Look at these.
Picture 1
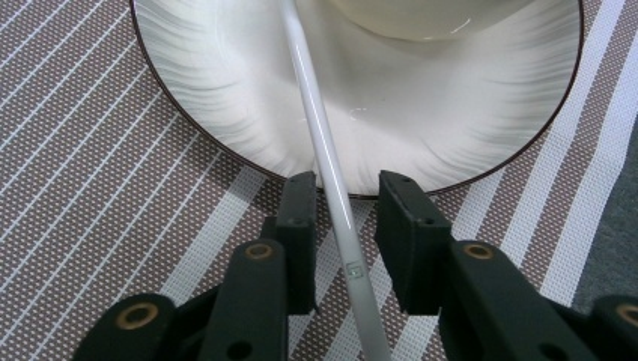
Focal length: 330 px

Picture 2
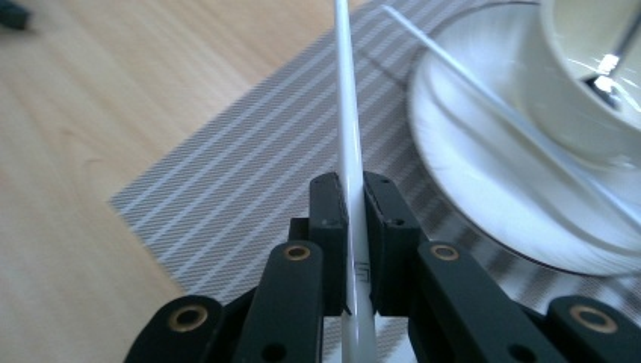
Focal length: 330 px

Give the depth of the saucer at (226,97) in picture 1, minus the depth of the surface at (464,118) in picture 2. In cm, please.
-8.4 centimetres.
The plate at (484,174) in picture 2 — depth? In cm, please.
20.4 centimetres.
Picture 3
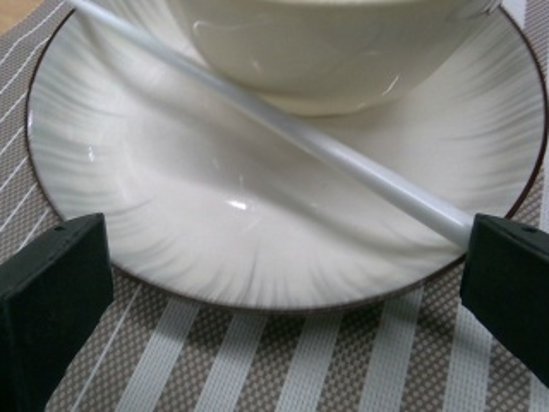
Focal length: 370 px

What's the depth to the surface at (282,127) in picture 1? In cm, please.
13.6 centimetres.
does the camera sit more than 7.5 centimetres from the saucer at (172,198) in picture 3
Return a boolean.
True
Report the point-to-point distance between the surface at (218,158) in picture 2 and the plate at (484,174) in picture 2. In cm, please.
16.7 centimetres.
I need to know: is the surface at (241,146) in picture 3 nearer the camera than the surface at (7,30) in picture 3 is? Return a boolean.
True
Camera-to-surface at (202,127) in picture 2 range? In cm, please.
21.4 centimetres.
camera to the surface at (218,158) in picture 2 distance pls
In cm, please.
20.7 centimetres.
